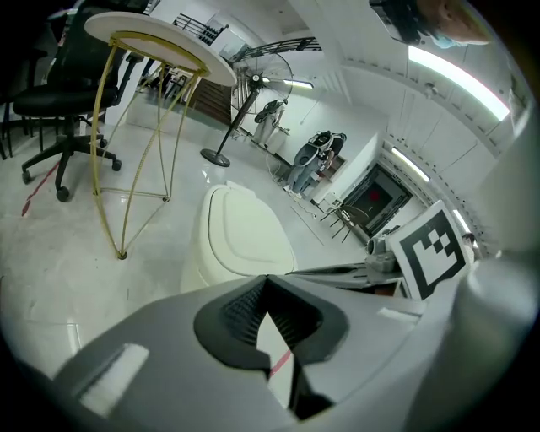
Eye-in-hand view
Relative to the lid at column 245, row 229, how far back does the spot at pixel column 329, row 183 sit? Answer: 249 cm
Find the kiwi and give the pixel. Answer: not in this picture
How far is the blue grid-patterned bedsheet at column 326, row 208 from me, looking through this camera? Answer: not in frame
